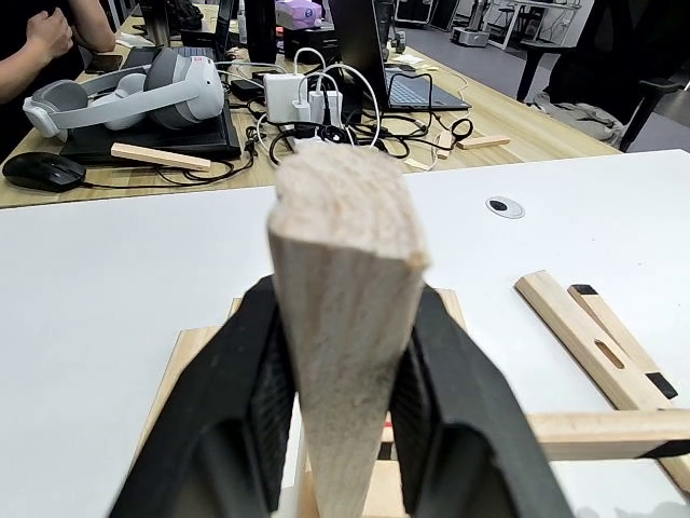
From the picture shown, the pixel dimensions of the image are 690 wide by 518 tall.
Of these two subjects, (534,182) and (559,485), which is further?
(534,182)

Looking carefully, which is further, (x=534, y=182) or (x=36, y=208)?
(x=534, y=182)

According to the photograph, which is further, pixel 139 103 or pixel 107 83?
pixel 107 83

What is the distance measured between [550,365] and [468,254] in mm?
158

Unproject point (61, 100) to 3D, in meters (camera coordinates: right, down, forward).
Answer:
(-0.443, -0.261, 0.509)

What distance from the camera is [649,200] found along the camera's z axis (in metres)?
0.567

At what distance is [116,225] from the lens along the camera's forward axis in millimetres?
388

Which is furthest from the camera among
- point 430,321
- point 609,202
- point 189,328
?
point 609,202

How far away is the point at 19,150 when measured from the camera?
1.621 ft

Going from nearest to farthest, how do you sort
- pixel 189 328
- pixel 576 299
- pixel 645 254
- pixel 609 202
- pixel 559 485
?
pixel 559 485 < pixel 189 328 < pixel 576 299 < pixel 645 254 < pixel 609 202

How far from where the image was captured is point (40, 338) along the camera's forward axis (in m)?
0.275

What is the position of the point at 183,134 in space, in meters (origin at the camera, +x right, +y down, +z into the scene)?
(-0.260, -0.217, 0.536)

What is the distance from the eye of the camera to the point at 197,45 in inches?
41.67

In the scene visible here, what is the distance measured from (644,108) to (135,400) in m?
1.816

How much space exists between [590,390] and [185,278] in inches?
15.74

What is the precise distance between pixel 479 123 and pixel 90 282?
83.1cm

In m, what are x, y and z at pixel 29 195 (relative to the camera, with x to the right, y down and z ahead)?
(-0.406, -0.092, 0.420)

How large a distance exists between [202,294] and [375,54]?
26.83 inches

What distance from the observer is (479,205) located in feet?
1.656

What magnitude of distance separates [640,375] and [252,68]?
1074mm

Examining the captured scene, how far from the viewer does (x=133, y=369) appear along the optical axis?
265mm

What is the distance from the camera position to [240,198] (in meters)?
0.457

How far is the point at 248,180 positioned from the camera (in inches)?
19.95
